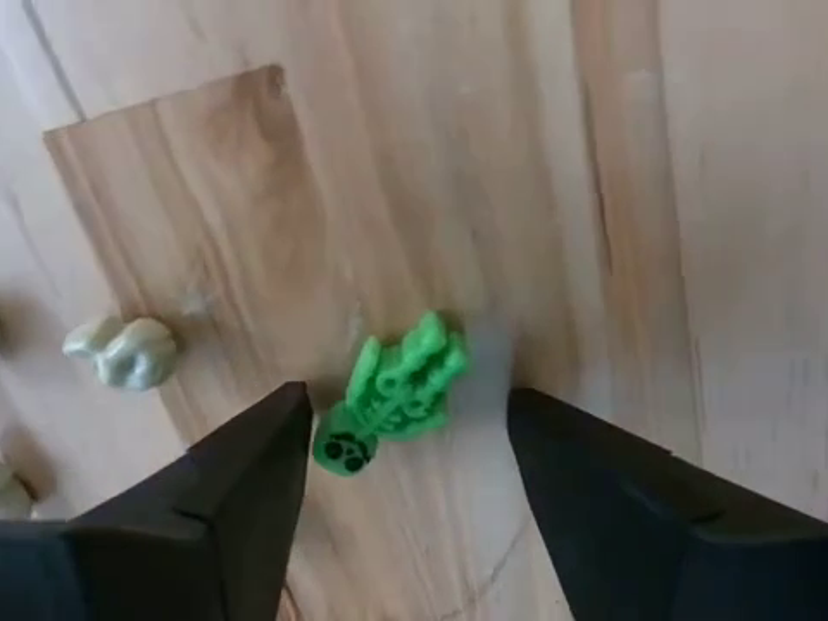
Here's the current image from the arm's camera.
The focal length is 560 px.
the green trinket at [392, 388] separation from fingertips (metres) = 0.012
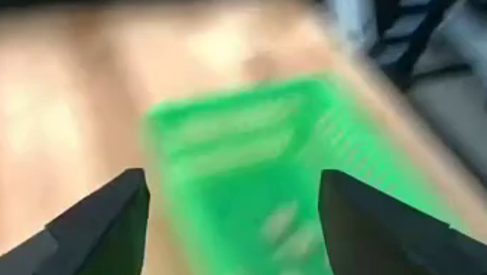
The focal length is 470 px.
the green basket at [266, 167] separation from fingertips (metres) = 0.182
